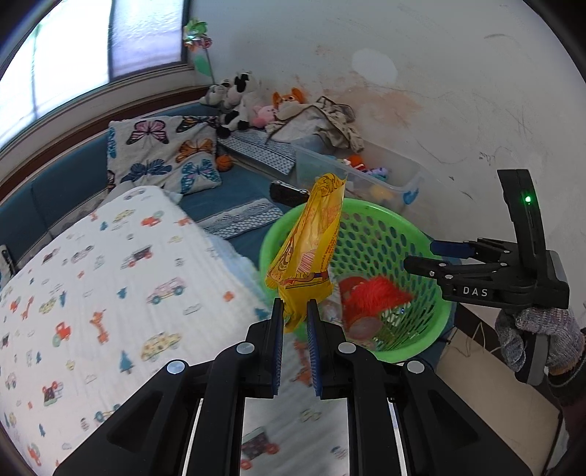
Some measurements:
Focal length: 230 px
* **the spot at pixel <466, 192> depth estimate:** 62.8 cm
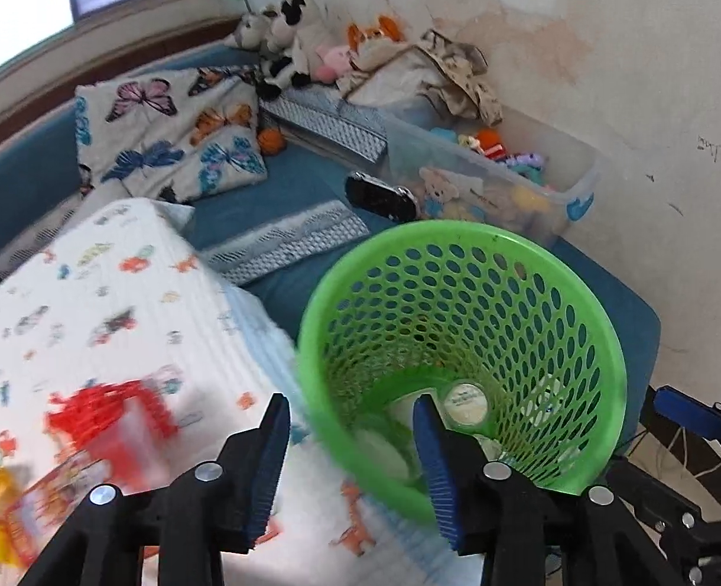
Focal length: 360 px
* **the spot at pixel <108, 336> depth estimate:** 27.0 cm
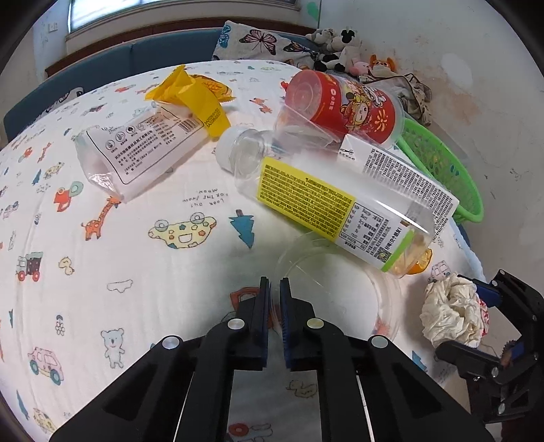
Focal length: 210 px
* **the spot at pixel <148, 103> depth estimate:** 22.8 cm
